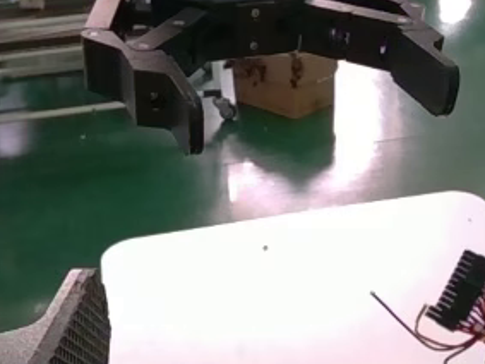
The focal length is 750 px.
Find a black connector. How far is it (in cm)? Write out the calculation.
Position in the image: (472, 275)
Edges: (441, 325), (482, 256)
Size in the image = sqrt((482 - 441)**2 + (325 - 256)**2) = 80 px
Actual size ~ 4.9 cm
Distance = focal length * actual size / size in the image = 750 * 4.9 / 80 = 45.9 cm
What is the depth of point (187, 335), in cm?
86.3
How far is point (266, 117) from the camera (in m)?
3.163
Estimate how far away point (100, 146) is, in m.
2.938
